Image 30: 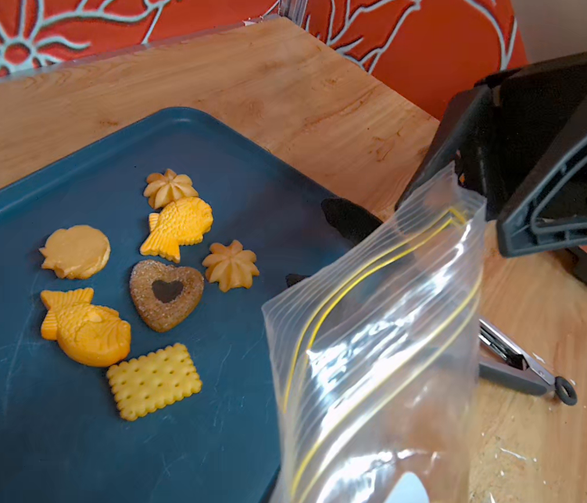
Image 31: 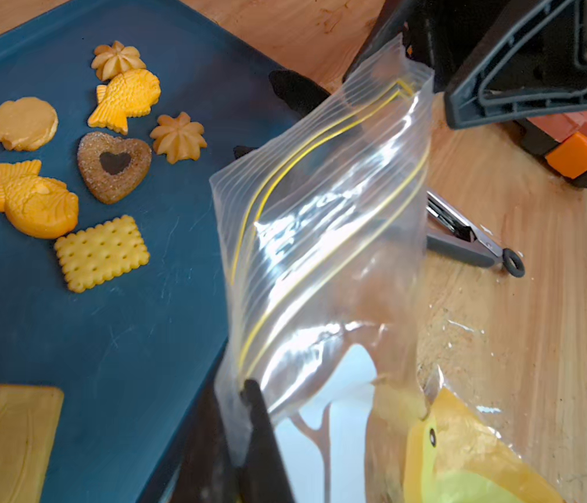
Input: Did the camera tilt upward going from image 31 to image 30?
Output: yes
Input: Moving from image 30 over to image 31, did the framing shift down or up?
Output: down
